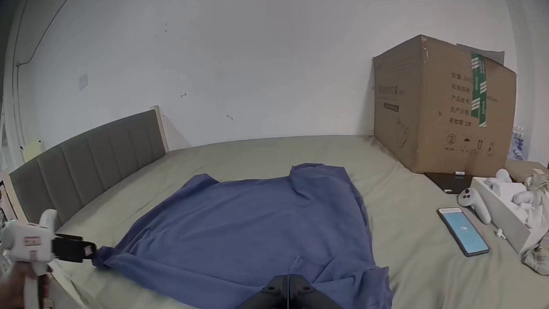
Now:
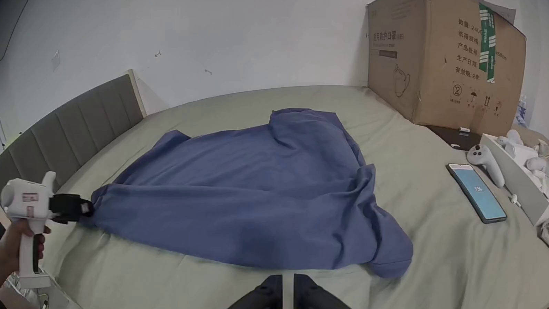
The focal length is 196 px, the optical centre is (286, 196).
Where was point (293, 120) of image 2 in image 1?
[309, 175]
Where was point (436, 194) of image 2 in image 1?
[424, 235]
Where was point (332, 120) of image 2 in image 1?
[341, 175]
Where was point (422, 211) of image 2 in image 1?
[411, 250]
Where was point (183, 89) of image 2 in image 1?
[205, 131]
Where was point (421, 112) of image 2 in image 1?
[419, 162]
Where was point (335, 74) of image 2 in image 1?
[344, 124]
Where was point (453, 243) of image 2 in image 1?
[435, 273]
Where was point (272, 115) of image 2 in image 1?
[292, 170]
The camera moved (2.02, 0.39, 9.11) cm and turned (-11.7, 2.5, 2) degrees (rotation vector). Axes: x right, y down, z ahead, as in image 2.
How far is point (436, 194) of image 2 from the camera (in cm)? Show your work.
Match in image 1: (424, 235)
Lens distortion: too large to triangulate
Depth by eye ≈ 27.8 cm
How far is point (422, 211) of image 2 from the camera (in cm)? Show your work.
Match in image 1: (411, 250)
Lens distortion: too large to triangulate
Depth by eye ≈ 25.3 cm
